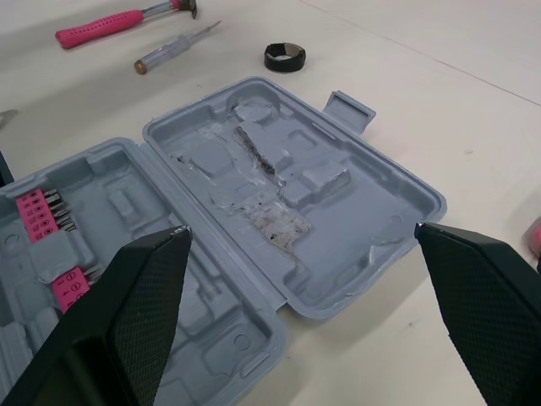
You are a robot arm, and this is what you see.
For this image, determine the depth of the surface at (x=377, y=229). Roughly is fine.
=> I'd estimate 0.21 m.
Is the surface at (x=2, y=386) more distant from the camera than 0.3 m?
=> no
am i right that the surface at (x=157, y=342) is further from camera than the surface at (x=297, y=288)
=> no
How far from the camera would you say the surface at (x=361, y=146) is? Roughly is fine.
=> I'd estimate 0.24 m.
what depth is the surface at (x=268, y=139) at
Roughly is fine.
=> Close to 0.25 m.
